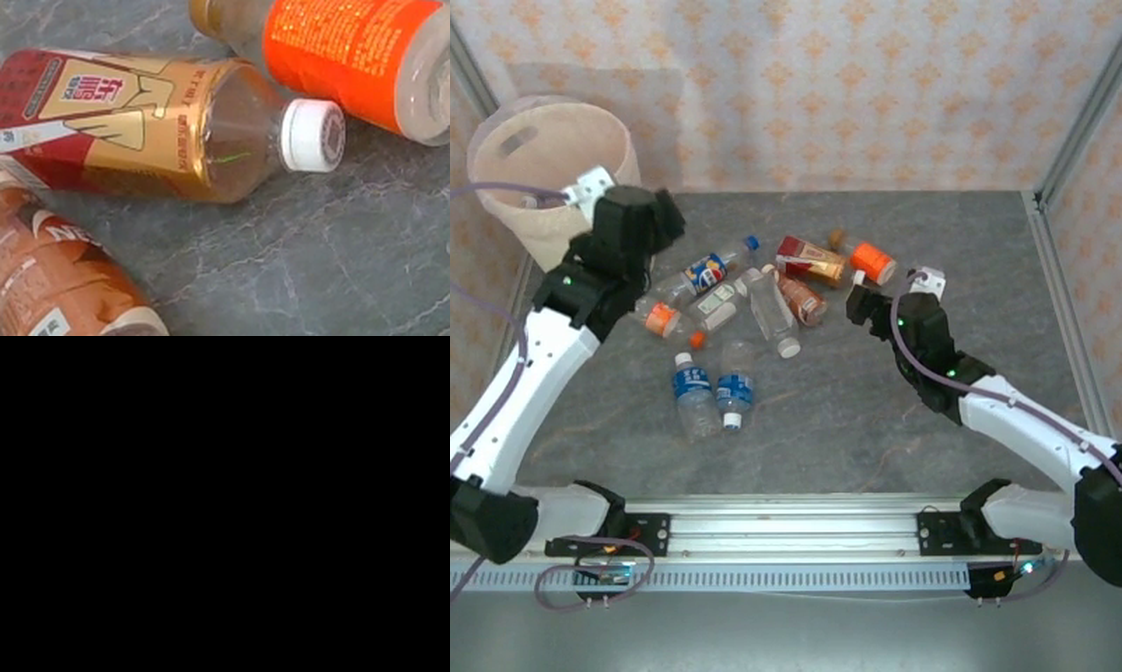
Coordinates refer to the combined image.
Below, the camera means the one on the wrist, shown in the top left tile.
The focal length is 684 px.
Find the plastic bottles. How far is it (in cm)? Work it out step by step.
Pixel: (173, 139)
Opposite edges: (155, 196), (163, 60)
Apparent size = sqrt((163 - 155)^2 + (196 - 60)^2) = 136 px
Actual size: about 6.2 cm
Distance from the camera = focal length * actual size / apparent size = 684 * 6.2 / 136 = 31.2 cm
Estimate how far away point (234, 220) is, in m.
0.321
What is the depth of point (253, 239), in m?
0.310
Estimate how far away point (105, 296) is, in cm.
26.1
